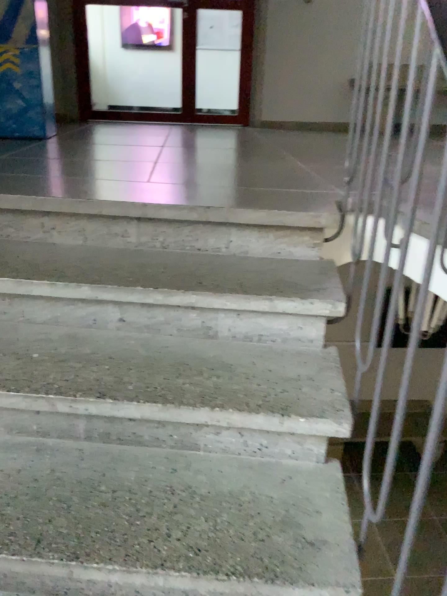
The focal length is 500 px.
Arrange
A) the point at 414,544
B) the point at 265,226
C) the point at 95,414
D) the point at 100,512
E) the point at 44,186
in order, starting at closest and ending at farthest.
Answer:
1. the point at 414,544
2. the point at 100,512
3. the point at 95,414
4. the point at 265,226
5. the point at 44,186

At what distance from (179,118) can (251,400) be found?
428cm

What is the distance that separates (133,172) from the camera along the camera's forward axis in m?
2.19

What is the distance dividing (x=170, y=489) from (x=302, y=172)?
161cm

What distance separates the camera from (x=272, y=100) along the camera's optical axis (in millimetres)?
4855

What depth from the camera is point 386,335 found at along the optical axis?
0.99 meters

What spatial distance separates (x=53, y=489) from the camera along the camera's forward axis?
1119mm

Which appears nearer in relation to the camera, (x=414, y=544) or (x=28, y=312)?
(x=414, y=544)

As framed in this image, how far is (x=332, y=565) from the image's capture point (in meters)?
0.96

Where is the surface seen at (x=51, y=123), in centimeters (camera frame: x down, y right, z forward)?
(-108, -110, 318)

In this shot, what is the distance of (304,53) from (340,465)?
445 centimetres

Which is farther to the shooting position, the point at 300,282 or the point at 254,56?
the point at 254,56

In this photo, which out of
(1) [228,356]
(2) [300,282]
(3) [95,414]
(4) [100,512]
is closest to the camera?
(4) [100,512]

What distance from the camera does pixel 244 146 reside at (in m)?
3.31

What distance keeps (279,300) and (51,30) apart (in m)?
3.24

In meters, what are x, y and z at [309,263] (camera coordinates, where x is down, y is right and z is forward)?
(-0.09, 0.28, 1.58)

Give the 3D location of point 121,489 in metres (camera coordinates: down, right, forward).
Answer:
(0.45, -0.23, 1.12)

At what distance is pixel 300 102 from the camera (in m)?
4.86

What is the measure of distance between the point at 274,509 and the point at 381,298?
0.51 metres

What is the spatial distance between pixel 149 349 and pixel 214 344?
18 cm

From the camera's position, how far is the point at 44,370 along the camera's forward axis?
1.28 m

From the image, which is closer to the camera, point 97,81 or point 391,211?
point 391,211

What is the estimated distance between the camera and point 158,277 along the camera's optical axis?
4.91ft
